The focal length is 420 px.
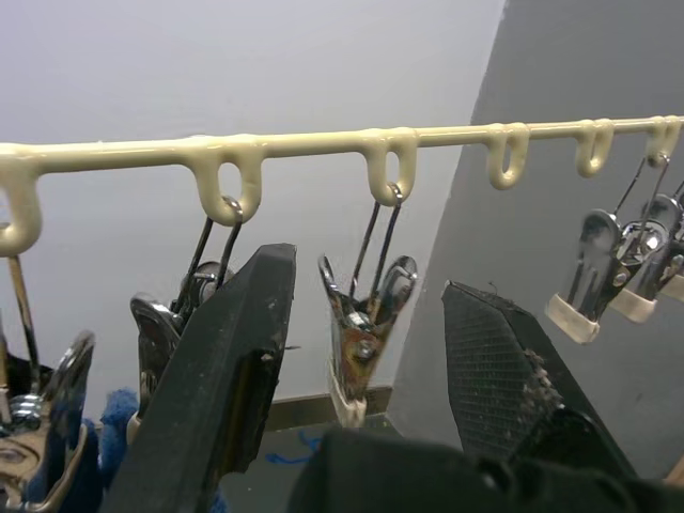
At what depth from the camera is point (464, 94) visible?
0.79 m

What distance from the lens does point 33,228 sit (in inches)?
4.11

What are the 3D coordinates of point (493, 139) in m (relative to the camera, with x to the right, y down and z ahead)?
(0.055, -0.042, 0.149)

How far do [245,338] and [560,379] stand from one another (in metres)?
0.05

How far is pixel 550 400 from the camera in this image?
0.212 feet

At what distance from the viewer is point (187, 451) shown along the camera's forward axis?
0.182 ft

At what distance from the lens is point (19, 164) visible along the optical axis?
0.10 meters

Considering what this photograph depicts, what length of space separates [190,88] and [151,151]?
0.59 m

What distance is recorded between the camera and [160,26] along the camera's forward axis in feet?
1.86

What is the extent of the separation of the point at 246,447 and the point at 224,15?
0.66 m

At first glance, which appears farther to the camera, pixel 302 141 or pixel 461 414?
pixel 302 141

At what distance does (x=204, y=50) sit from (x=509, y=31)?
0.51m

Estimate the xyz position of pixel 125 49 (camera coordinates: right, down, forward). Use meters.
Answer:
(-0.290, -0.283, 0.569)

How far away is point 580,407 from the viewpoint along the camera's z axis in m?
0.07

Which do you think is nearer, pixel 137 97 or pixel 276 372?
pixel 276 372

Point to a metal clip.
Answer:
[363, 343]

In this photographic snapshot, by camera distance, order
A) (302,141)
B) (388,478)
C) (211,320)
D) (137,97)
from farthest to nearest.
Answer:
(137,97) → (302,141) → (211,320) → (388,478)

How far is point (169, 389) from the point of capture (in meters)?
0.06
